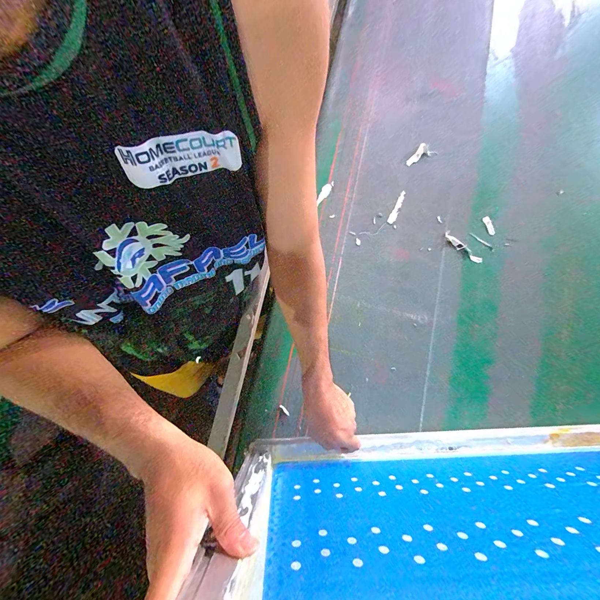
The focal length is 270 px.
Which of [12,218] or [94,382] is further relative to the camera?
[94,382]

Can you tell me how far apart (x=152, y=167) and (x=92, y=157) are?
68 millimetres

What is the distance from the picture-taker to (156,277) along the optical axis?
1.015ft

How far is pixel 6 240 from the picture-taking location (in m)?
0.207

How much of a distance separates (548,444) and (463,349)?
0.201 metres

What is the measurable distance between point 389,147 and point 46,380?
754 millimetres

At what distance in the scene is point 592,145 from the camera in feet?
2.405

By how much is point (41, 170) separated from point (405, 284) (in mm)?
566

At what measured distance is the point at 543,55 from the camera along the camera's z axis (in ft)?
2.013

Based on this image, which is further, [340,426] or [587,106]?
[587,106]

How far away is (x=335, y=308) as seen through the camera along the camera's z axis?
1.850ft

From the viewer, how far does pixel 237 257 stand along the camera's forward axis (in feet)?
1.207

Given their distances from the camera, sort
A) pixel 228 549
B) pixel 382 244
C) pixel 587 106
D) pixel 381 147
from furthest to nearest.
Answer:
pixel 587 106 → pixel 381 147 → pixel 382 244 → pixel 228 549

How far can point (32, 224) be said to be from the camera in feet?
0.703

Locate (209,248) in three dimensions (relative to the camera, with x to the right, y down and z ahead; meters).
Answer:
(-0.110, -0.062, 0.323)

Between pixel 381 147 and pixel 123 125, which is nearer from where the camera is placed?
pixel 123 125

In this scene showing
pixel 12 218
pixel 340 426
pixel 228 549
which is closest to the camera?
pixel 12 218

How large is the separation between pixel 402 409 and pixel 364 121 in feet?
2.191

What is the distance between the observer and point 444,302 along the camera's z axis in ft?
1.834

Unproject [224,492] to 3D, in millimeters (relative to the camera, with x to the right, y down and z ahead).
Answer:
(-68, 173, 240)

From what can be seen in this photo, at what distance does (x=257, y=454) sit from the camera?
43.4 centimetres

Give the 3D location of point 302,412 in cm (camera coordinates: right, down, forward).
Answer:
(0.4, 22.2, 52.6)

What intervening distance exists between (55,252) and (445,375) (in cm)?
62.6
